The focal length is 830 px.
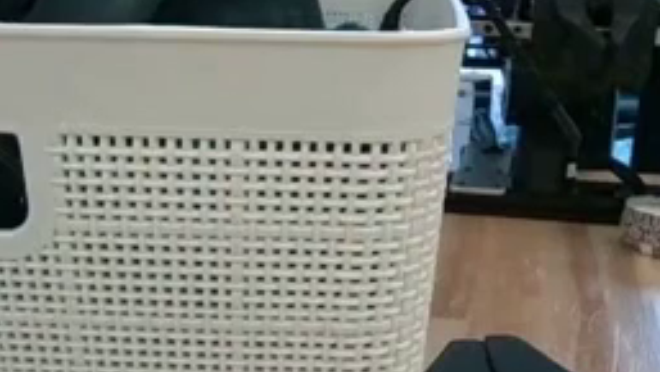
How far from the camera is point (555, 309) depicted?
1.868 ft

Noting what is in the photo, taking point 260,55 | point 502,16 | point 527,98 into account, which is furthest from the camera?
point 527,98

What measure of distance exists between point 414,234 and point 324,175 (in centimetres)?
2.8

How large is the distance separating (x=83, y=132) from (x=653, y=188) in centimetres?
67.6

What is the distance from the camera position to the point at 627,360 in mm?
499

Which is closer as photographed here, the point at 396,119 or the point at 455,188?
the point at 396,119

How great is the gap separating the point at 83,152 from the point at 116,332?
5.0 cm

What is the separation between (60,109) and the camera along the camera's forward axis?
201 millimetres

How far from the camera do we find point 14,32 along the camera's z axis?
19.2 centimetres

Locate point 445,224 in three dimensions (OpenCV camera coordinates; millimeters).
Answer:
(105, 35, 745)

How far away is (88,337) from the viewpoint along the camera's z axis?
0.225 meters

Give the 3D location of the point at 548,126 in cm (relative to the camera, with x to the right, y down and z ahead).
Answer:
(19.6, -5.3, 73.7)

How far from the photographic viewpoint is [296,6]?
0.400 m

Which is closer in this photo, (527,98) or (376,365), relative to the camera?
(376,365)

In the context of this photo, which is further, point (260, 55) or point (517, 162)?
point (517, 162)

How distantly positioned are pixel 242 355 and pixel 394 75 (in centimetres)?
8.7

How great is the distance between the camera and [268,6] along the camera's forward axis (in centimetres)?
39.2

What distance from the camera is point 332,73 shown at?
189 mm

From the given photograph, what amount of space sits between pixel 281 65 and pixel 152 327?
0.268 ft

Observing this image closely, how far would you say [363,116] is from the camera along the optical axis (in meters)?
0.193

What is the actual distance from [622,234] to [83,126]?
0.582 metres

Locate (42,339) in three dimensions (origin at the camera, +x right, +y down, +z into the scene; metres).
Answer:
(-0.077, 0.042, 0.227)

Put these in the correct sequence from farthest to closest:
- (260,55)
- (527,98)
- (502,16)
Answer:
1. (527,98)
2. (502,16)
3. (260,55)
